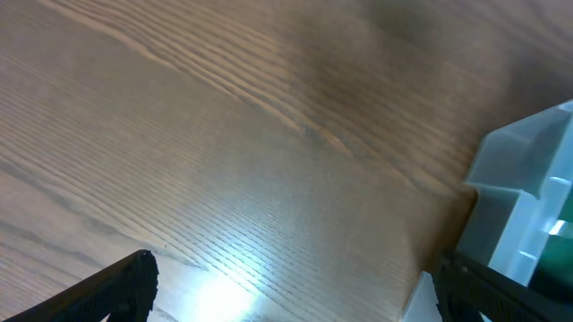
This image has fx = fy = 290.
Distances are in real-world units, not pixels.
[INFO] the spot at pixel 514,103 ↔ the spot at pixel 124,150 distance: 0.43m
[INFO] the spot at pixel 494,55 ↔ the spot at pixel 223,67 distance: 0.30m
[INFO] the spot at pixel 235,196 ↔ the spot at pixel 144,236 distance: 0.11m
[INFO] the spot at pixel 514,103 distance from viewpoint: 0.31m
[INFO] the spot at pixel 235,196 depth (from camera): 0.32m
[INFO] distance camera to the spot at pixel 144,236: 0.32m
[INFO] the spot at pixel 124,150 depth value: 0.32m
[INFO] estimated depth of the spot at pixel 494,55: 0.32m
